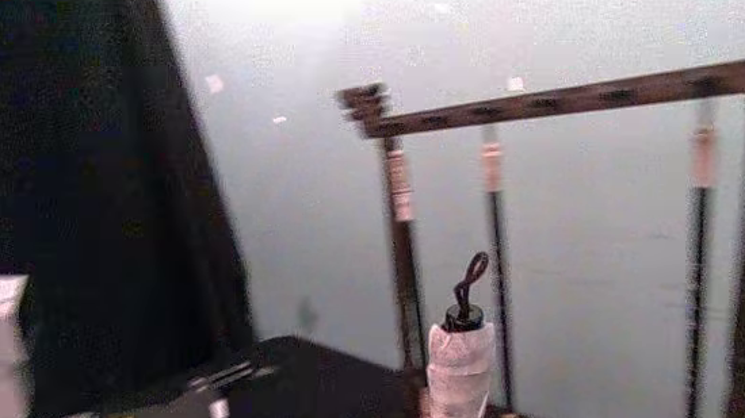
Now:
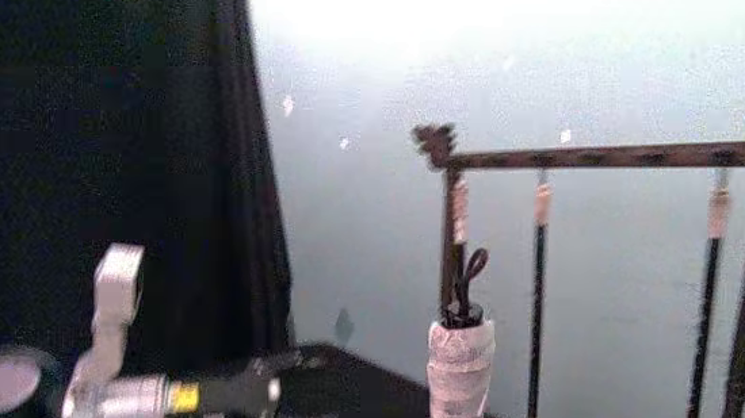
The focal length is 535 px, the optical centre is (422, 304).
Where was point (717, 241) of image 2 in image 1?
[704, 191]
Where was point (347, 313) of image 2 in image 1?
[310, 301]
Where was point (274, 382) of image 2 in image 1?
[219, 403]
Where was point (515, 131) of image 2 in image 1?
[459, 85]
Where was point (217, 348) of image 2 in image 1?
[175, 355]
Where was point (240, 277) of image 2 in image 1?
[190, 278]
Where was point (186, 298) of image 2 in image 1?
[133, 307]
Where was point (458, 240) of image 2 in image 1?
[405, 216]
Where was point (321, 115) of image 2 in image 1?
[250, 91]
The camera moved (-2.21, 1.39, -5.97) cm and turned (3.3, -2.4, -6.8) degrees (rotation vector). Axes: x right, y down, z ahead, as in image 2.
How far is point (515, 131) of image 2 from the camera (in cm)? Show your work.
Match in image 1: (459, 85)
Lens distortion: small
Corrected for the turn = (459, 85) rotated by (-3.3, 2.4, 6.8) degrees = (504, 126)
Parallax in x = 504 − 515 = -11 px
Pixels from centre = 504 − 422 = 82 px
Depth = (focal length × move right − pixels from centre × move ahead) ÷ parallax = (535 × (-2.21) − 82 × (-5.97)) ÷ (-11) = (-1182.35 − (-489.54)) ÷ (-11) = -692.81 ÷ (-11) = 63.0 cm
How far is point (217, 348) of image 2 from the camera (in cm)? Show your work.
Match in image 1: (175, 355)
Lens distortion: small
Corrected for the turn = (175, 355) rotated by (-3.3, 2.4, 6.8) degrees = (194, 357)
Parallax in x = 194 − 217 = -23 px
Pixels from centre = 194 − 422 = -228 px
Depth = (focal length × move right − pixels from centre × move ahead) ÷ parallax = (535 × (-2.21) − (-228) × (-5.97)) ÷ (-23) = (-1182.35 − 1361.16) ÷ (-23) = -2543.51 ÷ (-23) = 110.6 cm
